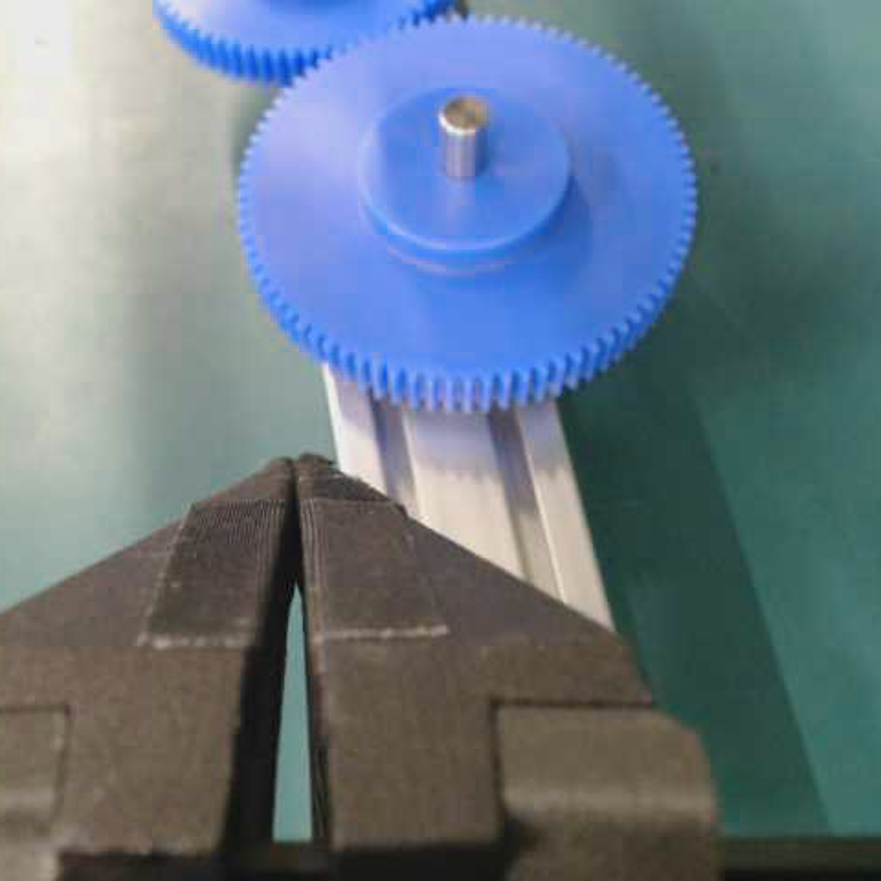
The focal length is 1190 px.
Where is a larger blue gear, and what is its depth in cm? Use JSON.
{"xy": [494, 289], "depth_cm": 30.0}
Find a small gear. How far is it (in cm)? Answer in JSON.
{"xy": [265, 41], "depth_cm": 35.2}
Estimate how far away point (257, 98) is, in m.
0.400
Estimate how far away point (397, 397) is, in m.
0.300
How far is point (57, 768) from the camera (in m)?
0.082
